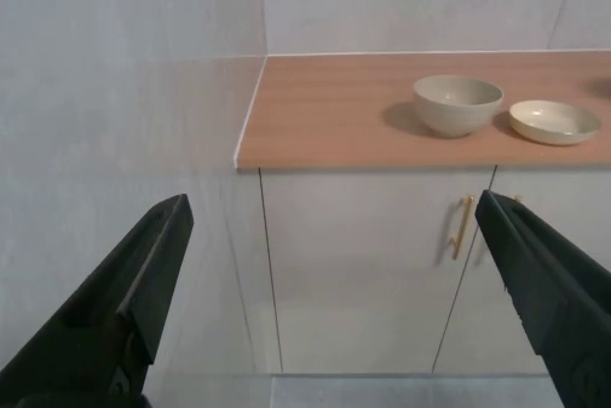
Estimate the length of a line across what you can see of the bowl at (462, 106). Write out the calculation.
Physical size ≈ 12.5 cm
Endpoints: (414, 106), (497, 106)
Size in pixels = 497 - 414 = 83 px
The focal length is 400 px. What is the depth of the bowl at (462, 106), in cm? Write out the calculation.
Depth = focal length * physical size / size in pixels = 400 * 12.5 / 83 = 60.2 cm
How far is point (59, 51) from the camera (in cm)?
20.3
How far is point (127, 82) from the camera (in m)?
0.27
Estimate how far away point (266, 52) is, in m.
1.00
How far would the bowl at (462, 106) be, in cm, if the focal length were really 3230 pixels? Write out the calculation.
Depth = focal length * physical size / size in pixels = 3230 * 12.5 / 83 = 486.4 cm
